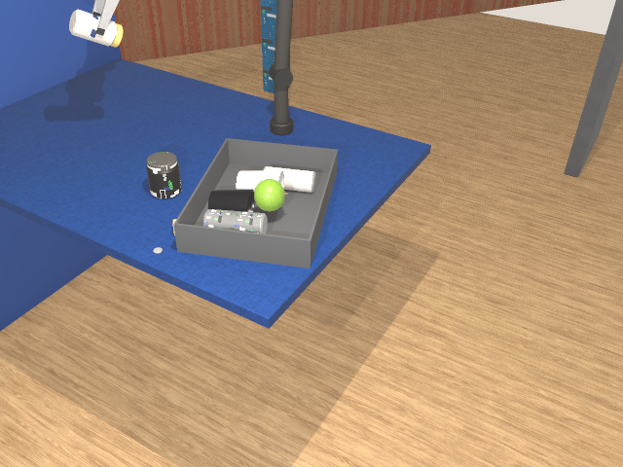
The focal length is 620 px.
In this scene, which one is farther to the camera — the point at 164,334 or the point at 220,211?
the point at 164,334

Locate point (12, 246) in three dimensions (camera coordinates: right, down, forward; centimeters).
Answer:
(-103.8, 4.6, 214.6)

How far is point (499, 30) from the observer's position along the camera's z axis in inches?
194.44

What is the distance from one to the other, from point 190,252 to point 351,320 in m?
1.05

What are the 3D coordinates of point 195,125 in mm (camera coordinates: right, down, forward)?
(-351, -328, 1871)

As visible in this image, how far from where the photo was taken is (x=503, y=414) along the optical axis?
196.5cm

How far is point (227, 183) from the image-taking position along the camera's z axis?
1603mm

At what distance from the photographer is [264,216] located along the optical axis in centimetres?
135.2

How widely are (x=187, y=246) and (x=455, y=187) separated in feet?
6.45

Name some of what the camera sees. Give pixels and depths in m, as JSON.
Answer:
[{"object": "jar", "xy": [90, 28], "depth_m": 1.467}]

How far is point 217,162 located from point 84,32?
43.5cm

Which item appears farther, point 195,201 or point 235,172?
point 235,172

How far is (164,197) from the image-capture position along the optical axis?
153.6 centimetres

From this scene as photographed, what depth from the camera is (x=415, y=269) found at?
8.327 ft

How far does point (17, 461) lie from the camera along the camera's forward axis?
5.921ft

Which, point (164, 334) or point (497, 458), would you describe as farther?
point (164, 334)

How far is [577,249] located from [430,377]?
1.03 m

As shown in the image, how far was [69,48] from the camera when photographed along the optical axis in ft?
6.85
